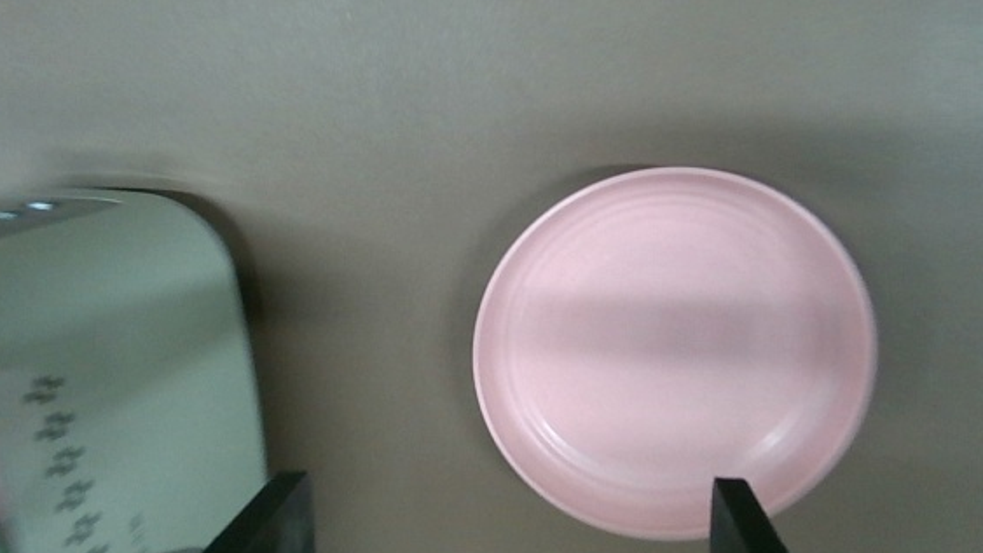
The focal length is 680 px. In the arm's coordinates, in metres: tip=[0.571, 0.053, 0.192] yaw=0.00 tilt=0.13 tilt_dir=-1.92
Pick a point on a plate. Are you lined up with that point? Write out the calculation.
Plate: pixel (676, 337)
Spot straight below the gripper: (552, 300)
Offset right in the picture ≈ 0.065 m
Offset up in the picture ≈ -0.021 m
Picture right, in the arm's axes = (cos(yaw), sin(yaw)) = (cos(0.00), sin(0.00)) = (1.000, 0.000)
Picture up, in the arm's axes = (-sin(yaw), cos(yaw)) = (0.000, 1.000)
Move = offset right × picture right + offset up × picture up = 0.065 × (1.000, 0.000) + (-0.021) × (0.000, 1.000) = (0.065, -0.021) m
New position = tip + move = (0.571, 0.053) + (0.065, -0.021) = (0.636, 0.032) m
Length of the move = √(0.065² + (-0.021)²) = 0.068 m
Lined up (within 0.02 m)? 0.068 ≥ 0.02, so no
